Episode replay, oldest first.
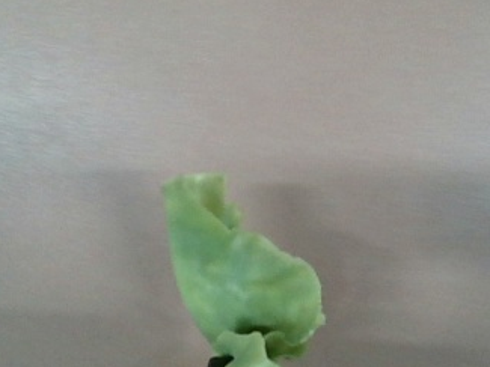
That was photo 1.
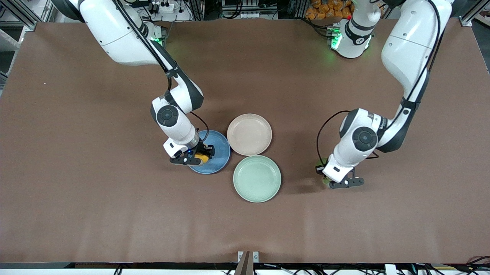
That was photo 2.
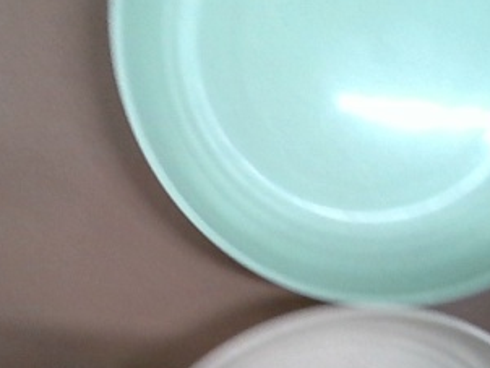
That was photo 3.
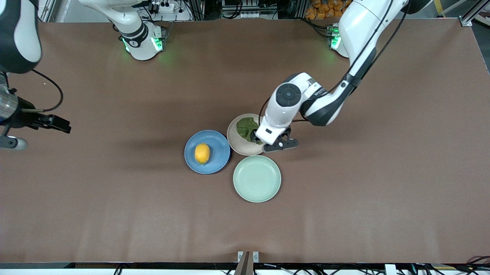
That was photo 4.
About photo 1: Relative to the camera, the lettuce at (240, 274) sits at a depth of 5.6 in.
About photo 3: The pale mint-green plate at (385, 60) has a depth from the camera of 9.6 in.
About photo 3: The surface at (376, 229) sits 9.5 in from the camera.
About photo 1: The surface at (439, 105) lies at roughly 7.8 in from the camera.
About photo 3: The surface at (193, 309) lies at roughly 9.7 in from the camera.
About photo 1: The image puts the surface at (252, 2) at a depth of 7.8 in.
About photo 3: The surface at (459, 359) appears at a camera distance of 9.5 in.
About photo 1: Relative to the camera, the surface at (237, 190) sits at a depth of 8.0 in.
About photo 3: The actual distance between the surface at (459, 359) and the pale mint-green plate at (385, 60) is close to 4.7 in.
